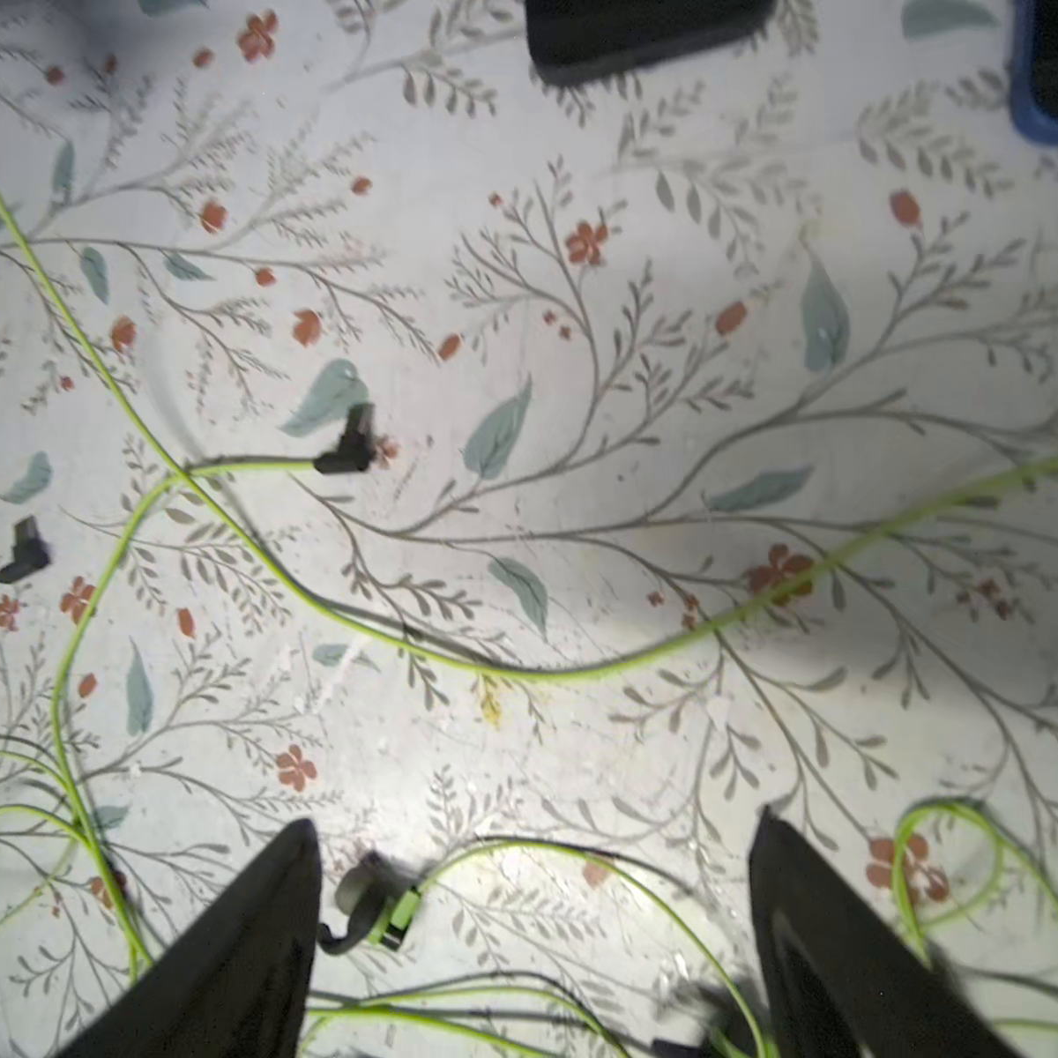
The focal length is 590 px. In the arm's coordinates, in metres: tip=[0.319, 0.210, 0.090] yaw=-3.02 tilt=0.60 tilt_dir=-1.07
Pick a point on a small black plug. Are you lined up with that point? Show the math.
Small black plug: pixel (33, 556)
Going straight down, the gripper lands at: (612, 733)
Gap right in the image ≈ -0.211 m
Gap up in the image ≈ 0.046 m
Image right, in the arm's axes = (cos(yaw), sin(yaw)) = (cos(-3.02), sin(-3.02)) = (-0.993, -0.121)
Image up, in the arm's axes = (-sin(yaw), cos(yaw)) = (0.121, -0.993)
Move = gap right × image right + gap up × image up = -0.211 × (-0.993, -0.121) + 0.046 × (0.121, -0.993) = (0.215, -0.020) m
Target = tip + move = (0.319, 0.210) + (0.215, -0.020) = (0.534, 0.190) m
Length of the move = √(0.215² + (-0.020)²) = 0.216 m
Lined up (within 0.02 m)? 0.216 ≥ 0.02, so no
